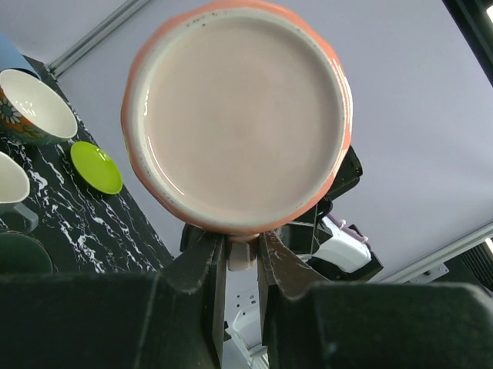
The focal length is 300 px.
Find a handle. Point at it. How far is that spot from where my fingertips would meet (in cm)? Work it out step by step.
Where the fingertips would meet: at (243, 226), depth ~ 14.9 cm
Handle: at (19, 207), depth ~ 37.2 cm
Forward = object depth - fingertip depth = 37.2 - 14.9 = 22.3 cm
Right of the fingertips ~ -28.4 cm
Down from the fingertips ~ 0.7 cm
Distance = sqrt(forward**2 + right**2 + down**2) = sqrt(22.3**2 + (-28.4)**2 + 0.7**2) = 36.1 cm
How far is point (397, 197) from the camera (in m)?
0.810
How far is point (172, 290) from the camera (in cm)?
4.1
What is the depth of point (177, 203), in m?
0.104
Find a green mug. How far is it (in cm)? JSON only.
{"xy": [23, 254], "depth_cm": 38.0}
